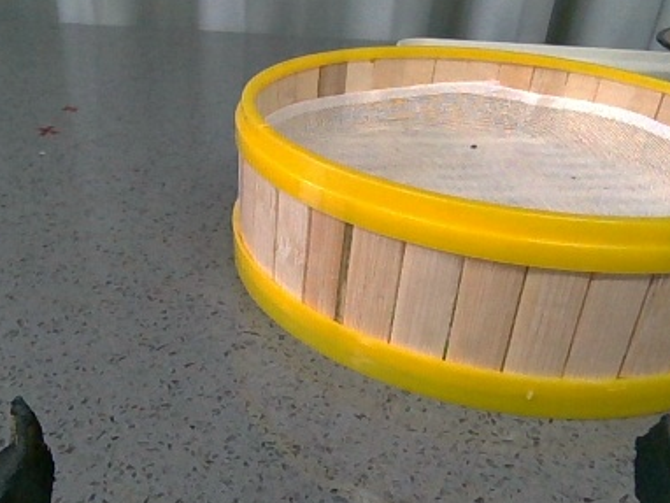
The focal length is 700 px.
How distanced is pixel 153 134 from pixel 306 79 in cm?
13.8

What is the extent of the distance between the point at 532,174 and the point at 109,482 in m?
0.240

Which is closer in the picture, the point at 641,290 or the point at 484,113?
the point at 641,290

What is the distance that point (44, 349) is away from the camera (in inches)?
9.05

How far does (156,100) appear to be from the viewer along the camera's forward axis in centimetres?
50.4

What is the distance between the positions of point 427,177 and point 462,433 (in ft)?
0.460

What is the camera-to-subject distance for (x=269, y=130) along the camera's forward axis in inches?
9.50

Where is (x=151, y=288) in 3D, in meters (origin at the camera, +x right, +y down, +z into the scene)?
(-0.072, 0.015, 0.272)

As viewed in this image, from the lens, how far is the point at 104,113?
46.9 cm

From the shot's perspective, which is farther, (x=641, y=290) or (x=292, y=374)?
(x=292, y=374)

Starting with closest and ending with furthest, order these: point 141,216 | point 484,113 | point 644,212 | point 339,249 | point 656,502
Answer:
point 656,502 → point 339,249 → point 644,212 → point 141,216 → point 484,113

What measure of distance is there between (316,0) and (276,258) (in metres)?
0.581

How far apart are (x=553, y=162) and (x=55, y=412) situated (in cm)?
26.0

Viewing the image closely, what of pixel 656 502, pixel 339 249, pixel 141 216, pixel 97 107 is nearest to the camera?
pixel 656 502

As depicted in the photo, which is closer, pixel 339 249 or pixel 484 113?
pixel 339 249

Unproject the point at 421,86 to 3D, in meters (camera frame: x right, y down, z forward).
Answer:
(0.045, -0.087, 0.387)

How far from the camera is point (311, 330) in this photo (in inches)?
9.39

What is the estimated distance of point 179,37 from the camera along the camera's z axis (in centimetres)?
72.6

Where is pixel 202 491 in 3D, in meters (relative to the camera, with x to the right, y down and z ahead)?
(-0.035, 0.064, 0.180)

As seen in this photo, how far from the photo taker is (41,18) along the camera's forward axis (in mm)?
747

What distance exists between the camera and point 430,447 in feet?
0.674

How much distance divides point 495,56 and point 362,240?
21.4 centimetres

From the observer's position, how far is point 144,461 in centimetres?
18.8
